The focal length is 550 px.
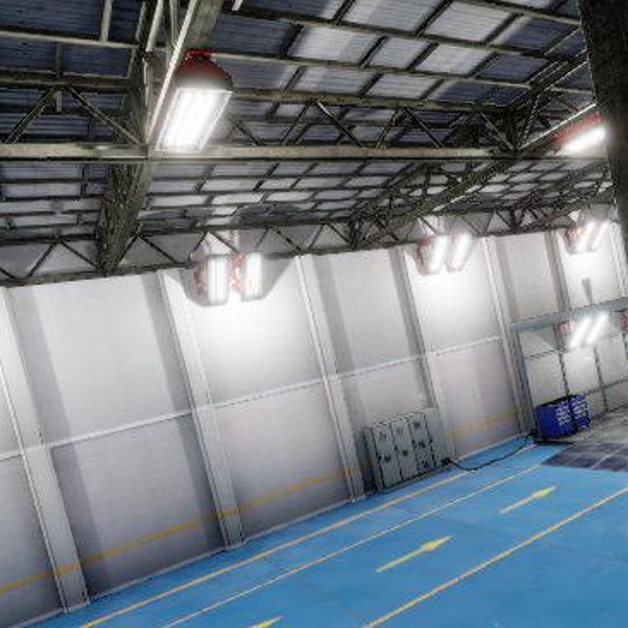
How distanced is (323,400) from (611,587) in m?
10.8

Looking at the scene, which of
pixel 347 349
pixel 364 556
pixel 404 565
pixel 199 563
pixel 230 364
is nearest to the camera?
pixel 404 565

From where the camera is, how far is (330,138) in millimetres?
12328

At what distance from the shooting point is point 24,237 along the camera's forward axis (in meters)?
15.2

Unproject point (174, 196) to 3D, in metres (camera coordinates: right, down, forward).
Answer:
(-3.12, -2.62, 13.96)

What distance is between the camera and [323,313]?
58.2 feet

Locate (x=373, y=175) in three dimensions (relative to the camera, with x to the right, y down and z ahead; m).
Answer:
(1.67, -3.57, 15.07)

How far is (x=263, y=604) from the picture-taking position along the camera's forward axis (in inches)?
429

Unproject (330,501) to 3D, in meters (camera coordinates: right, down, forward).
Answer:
(0.55, 5.99, 16.92)

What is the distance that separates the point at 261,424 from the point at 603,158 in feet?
38.6

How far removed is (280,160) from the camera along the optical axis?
9.77 meters

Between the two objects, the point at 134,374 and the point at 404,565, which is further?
the point at 134,374

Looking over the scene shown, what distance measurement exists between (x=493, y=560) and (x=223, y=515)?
816 cm

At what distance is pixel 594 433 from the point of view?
17.2 meters

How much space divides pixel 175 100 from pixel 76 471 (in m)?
11.1

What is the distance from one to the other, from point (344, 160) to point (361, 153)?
371 millimetres

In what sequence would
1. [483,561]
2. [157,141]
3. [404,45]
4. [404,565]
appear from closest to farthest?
[157,141] < [404,45] < [483,561] < [404,565]

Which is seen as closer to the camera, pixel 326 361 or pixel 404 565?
pixel 404 565

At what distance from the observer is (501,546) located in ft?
34.5

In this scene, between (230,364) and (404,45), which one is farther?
(230,364)

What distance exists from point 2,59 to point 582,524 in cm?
1239

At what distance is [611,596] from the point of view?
7.49 metres

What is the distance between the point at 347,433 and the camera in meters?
17.3
